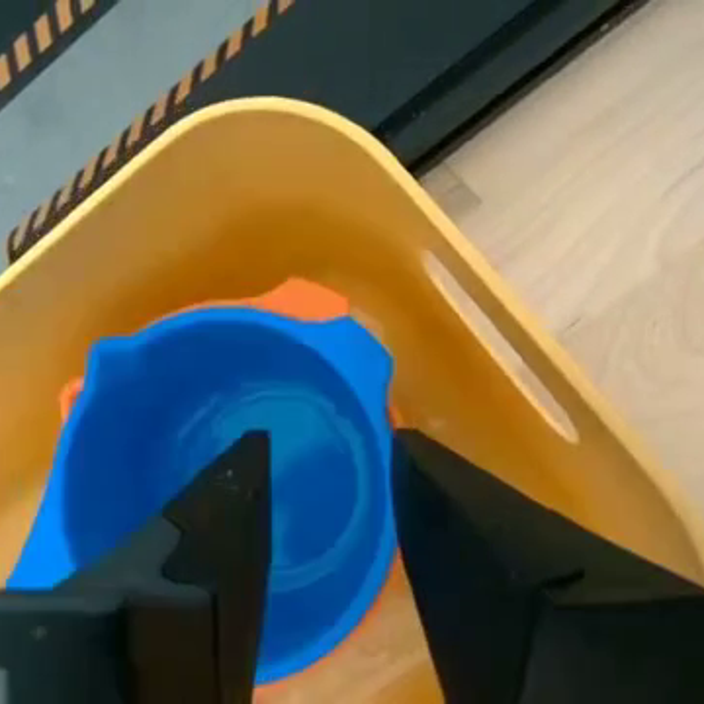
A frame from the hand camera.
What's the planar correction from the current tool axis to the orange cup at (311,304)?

Left by 0.3 centimeters / up by 2.0 centimeters.

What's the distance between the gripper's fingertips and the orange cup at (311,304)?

3.9 centimeters.

